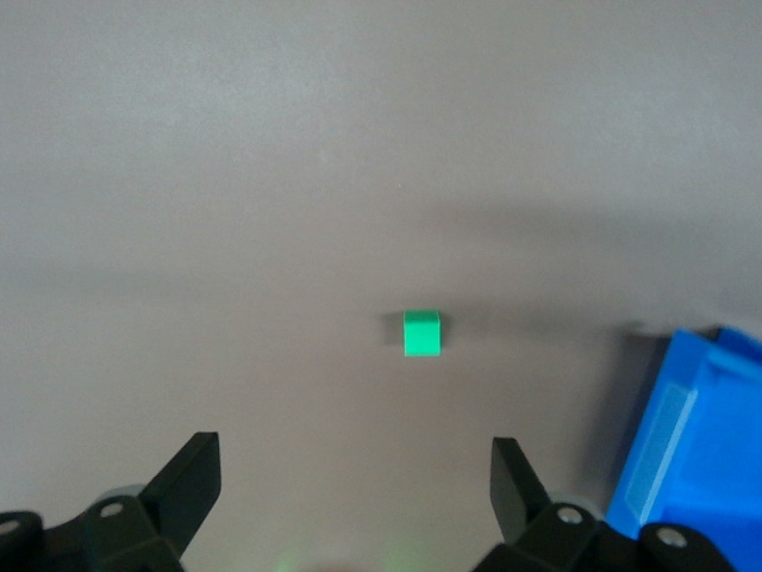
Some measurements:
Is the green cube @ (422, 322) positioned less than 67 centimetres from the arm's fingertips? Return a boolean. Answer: True
